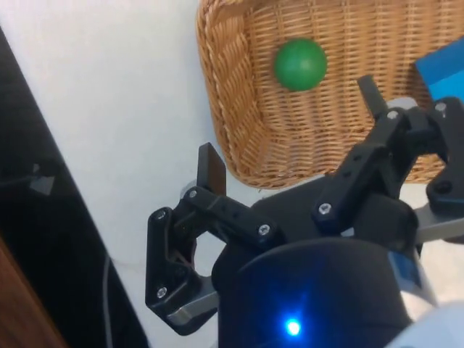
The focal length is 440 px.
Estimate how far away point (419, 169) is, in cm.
40.2
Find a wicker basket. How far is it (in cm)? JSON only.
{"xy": [239, 109], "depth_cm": 40.8}
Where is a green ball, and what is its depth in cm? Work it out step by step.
Pixel: (299, 64)
Endpoints: (273, 64), (326, 64)
Size in the image = 326 - 273 = 53 px
Actual size ≈ 4.4 cm
Depth = focal length * actual size / size in the image = 440 * 4.4 / 53 = 36.5 cm
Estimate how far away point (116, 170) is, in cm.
52.5
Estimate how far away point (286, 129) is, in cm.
44.2
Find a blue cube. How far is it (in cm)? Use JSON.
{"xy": [446, 65], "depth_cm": 34.7}
